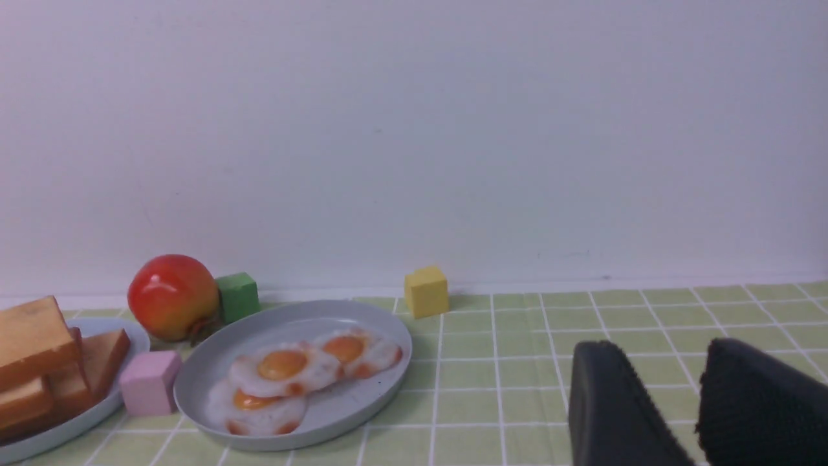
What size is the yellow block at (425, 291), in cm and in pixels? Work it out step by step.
Physical span ≈ 4.6 cm
Edges: (420, 268), (432, 315)
Span in the image = √((432 − 420)² + (315 − 268)²) = 49 px
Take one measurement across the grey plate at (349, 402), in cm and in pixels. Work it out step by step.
Physical span ≈ 18.2 cm
Edges: (176, 401), (410, 351)
Span in the image = √((410 − 176)² + (401 − 351)²) = 239 px
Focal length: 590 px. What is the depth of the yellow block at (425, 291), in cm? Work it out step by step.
Depth = focal length × physical span ÷ span in the image = 590 × 4.6 ÷ 49 = 55.4 cm
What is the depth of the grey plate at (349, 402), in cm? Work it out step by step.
Depth = focal length × physical span ÷ span in the image = 590 × 18.2 ÷ 239 = 44.9 cm
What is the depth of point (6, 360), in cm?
40.9
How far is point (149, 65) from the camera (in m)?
0.552
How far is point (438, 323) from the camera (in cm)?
54.6
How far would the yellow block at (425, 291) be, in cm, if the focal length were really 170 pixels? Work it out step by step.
Depth = focal length × physical span ÷ span in the image = 170 × 4.6 ÷ 49 = 16.0 cm
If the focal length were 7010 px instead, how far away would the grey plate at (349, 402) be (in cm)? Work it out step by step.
Depth = focal length × physical span ÷ span in the image = 7010 × 18.2 ÷ 239 = 533.8 cm
